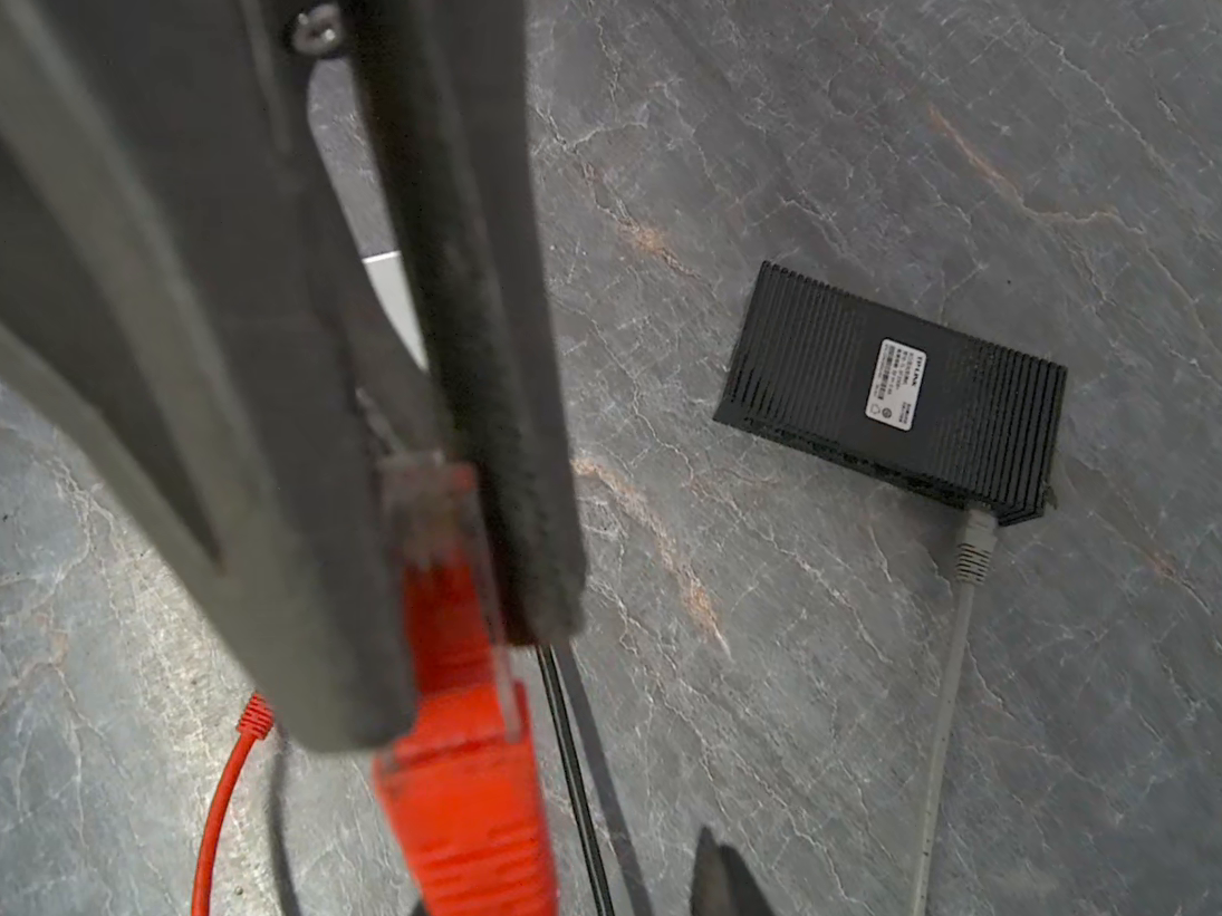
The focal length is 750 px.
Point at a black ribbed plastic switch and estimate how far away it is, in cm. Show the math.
Pixel: (857, 382)
Edges: (737, 341), (1052, 451)
Size in the image = √((1052 - 737)² + (451 - 341)²) = 334 px
Actual size ≈ 14.0 cm
Distance = focal length × actual size / size in the image = 750 × 14.0 / 334 = 31.4 cm
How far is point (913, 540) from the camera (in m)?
0.335
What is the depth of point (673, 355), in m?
0.353
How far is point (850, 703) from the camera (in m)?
0.316
